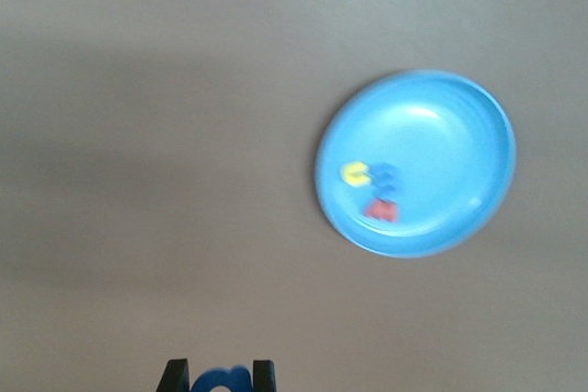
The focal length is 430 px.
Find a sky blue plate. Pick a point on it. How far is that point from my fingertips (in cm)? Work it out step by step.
Where the fingertips would meet: at (220, 380), depth ~ 16.4 cm
Sky blue plate: at (415, 166), depth ~ 45.3 cm
Forward = object depth - fingertip depth = 45.3 - 16.4 = 28.9 cm
Right of the fingertips ~ 18.7 cm
Down from the fingertips ~ -12.1 cm
Total distance = sqrt(forward**2 + right**2 + down**2) = sqrt(28.9**2 + 18.7**2 + (-12.1)**2) = 36.5 cm
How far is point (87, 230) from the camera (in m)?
0.501
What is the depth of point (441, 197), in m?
0.466
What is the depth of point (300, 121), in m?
0.441
